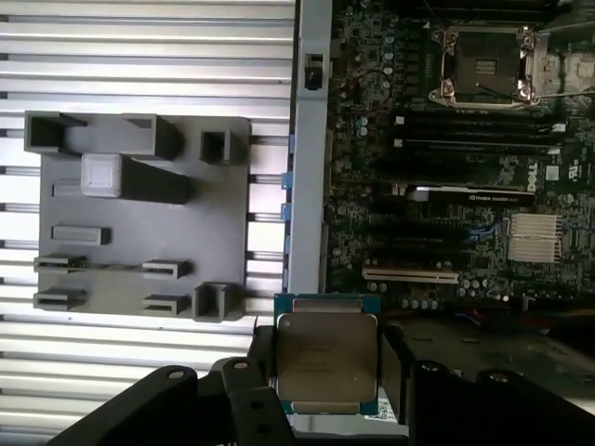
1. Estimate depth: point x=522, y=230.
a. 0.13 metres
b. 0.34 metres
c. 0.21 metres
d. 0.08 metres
b
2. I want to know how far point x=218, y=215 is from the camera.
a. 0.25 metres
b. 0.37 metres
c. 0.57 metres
b
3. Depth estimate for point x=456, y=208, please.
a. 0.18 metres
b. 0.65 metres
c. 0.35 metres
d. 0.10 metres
c
